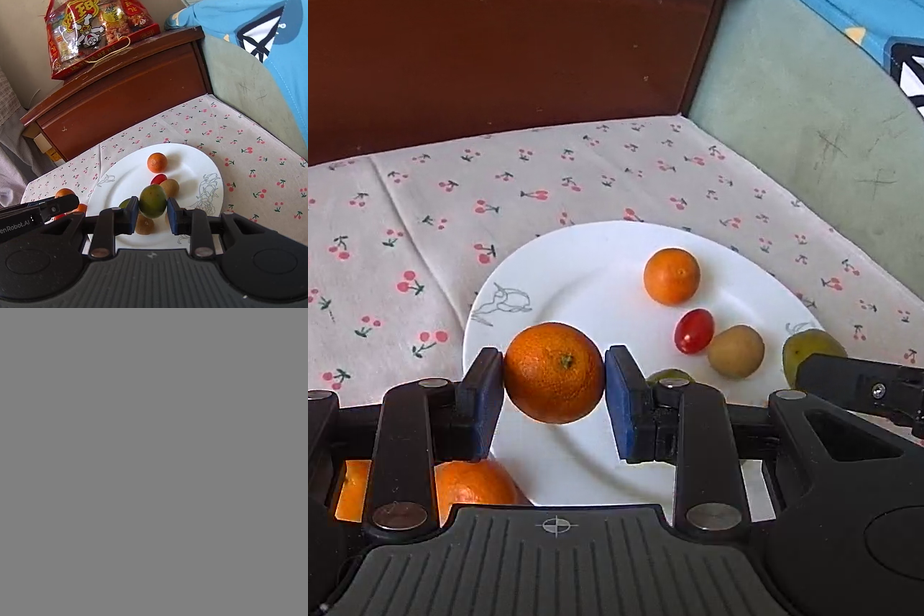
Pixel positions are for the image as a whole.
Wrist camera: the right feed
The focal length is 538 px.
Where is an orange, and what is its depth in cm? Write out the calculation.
Position in the image: (553, 370)
Edges: (553, 323), (553, 424)
Size in the image = 424 − 323 = 101 px
Physical size ≈ 2.8 cm
Distance from the camera = focal length × physical size ÷ size in the image = 538 × 2.8 ÷ 101 = 14.9 cm
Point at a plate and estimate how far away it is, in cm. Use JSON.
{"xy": [592, 251], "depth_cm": 29.9}
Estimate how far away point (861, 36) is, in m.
0.326
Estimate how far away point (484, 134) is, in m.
0.388
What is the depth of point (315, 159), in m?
0.346
